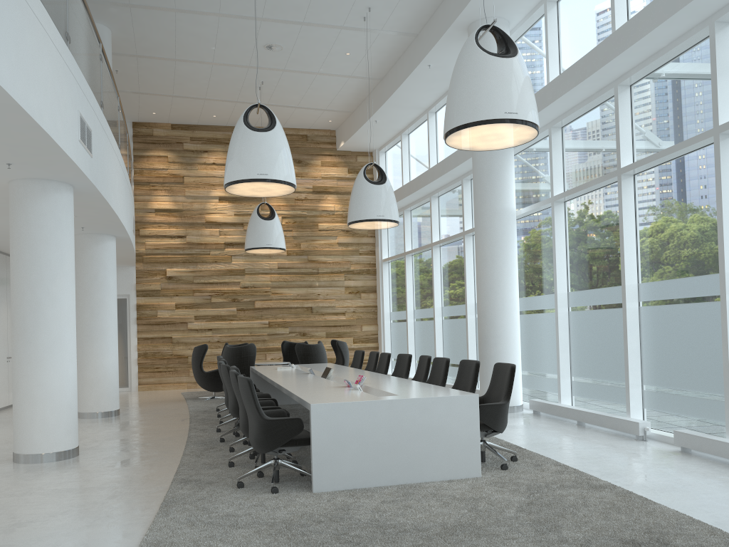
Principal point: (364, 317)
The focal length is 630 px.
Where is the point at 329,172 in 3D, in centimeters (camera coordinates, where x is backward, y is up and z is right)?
(-1678, 384, -92)

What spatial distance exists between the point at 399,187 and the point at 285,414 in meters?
11.1

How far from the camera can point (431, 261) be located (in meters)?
14.3

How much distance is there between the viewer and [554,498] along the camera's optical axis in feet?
15.7

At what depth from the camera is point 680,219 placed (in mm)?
6867

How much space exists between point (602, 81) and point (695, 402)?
396 cm

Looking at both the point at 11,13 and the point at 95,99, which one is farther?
the point at 95,99

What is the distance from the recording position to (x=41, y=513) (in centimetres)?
484

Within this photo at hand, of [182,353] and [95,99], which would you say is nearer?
[95,99]

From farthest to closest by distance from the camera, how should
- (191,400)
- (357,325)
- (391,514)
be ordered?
(357,325)
(191,400)
(391,514)

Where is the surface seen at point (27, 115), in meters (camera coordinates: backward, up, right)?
(-4.96, 1.59, -2.65)

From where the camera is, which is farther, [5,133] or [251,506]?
[5,133]

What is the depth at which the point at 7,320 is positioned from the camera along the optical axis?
1261 cm

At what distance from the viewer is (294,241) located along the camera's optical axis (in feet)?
54.3

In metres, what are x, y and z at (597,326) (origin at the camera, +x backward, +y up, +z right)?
(-8.46, -0.12, 3.13)

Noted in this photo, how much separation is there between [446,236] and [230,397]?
720 centimetres

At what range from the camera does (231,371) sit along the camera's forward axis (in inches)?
245

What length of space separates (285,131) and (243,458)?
462 inches

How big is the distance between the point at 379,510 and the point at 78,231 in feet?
26.2

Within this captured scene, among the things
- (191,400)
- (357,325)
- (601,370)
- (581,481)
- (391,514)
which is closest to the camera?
(391,514)

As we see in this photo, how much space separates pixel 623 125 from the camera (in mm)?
7649

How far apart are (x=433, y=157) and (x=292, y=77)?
3.43m

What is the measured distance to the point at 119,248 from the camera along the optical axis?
1246 cm
